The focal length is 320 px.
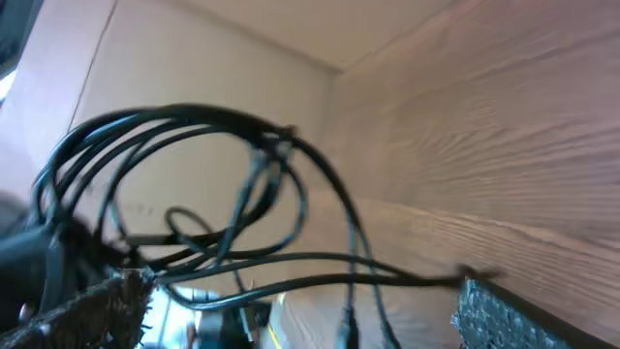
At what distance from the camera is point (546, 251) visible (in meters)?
0.32

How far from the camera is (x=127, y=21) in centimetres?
87.5

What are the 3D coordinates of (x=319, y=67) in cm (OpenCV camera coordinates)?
(3.7, -33.9, 101.2)

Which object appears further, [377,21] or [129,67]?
[129,67]

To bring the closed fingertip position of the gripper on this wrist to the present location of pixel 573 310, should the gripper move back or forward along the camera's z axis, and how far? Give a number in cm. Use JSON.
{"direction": "forward", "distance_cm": 19.6}

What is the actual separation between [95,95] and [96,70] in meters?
0.07

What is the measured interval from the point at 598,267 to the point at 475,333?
0.961 ft

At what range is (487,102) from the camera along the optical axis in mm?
439

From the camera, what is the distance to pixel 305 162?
1.01 meters

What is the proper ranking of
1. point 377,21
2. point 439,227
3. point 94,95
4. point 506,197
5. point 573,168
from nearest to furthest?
1. point 573,168
2. point 506,197
3. point 439,227
4. point 377,21
5. point 94,95

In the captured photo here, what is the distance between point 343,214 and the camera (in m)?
0.75

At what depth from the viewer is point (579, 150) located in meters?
0.32

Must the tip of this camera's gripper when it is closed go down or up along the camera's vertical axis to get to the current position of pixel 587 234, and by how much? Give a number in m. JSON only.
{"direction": "down", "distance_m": 0.023}

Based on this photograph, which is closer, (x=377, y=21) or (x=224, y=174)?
(x=377, y=21)

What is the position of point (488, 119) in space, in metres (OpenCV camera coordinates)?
(0.249, -0.073, 0.430)

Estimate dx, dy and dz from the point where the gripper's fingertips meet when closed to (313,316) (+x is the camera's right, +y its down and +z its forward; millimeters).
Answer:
(14, 313, 667)

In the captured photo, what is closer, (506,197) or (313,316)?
(506,197)

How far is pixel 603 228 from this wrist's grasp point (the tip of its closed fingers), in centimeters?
33.0

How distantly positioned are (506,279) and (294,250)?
0.69 m

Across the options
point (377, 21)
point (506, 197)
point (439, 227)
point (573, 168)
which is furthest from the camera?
point (377, 21)

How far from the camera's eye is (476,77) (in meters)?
0.47

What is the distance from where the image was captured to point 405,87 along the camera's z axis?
0.64 metres

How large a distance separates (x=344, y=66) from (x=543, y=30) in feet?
2.00

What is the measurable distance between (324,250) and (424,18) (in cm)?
56.6

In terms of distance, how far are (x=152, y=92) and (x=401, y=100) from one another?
26.71 inches

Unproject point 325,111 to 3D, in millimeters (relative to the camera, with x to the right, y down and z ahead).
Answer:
(59, -198, 1022)

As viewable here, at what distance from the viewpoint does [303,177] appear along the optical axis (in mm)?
1005
